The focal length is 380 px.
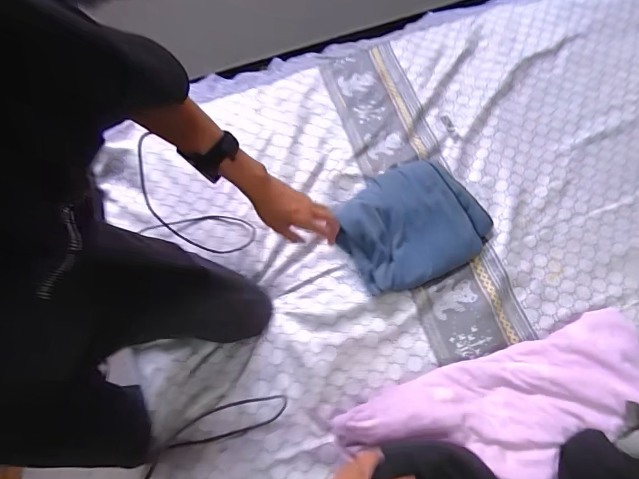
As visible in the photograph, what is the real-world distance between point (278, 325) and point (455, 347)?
1.174 feet

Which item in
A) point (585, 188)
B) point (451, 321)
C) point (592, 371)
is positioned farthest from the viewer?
point (585, 188)

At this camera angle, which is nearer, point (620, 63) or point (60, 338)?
point (60, 338)

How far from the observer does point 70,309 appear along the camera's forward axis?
66.4 cm

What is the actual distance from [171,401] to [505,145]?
3.044 feet

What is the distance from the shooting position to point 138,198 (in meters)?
0.952

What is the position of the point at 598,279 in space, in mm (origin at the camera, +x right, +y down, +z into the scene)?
(600, 86, 765)

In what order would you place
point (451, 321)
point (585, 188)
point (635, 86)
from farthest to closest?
point (635, 86), point (585, 188), point (451, 321)

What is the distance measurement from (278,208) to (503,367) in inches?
18.75

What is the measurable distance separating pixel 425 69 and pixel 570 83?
1.254 feet

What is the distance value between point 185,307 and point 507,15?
3.753 ft

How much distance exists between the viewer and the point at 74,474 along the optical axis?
1.227m

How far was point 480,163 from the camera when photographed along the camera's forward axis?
0.887m

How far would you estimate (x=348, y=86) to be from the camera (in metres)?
1.010

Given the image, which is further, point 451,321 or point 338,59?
point 338,59

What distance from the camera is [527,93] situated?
37.58 inches

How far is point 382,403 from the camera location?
65.2cm

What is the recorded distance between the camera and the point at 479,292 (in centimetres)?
77.8

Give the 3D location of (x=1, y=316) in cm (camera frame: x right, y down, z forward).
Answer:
(-47.6, 11.7, 63.8)

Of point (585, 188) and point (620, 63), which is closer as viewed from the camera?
point (585, 188)

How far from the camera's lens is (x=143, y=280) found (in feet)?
2.226

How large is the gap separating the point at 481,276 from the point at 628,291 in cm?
31.3

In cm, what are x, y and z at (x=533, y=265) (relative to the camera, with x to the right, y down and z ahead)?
(46.5, 5.6, 79.0)
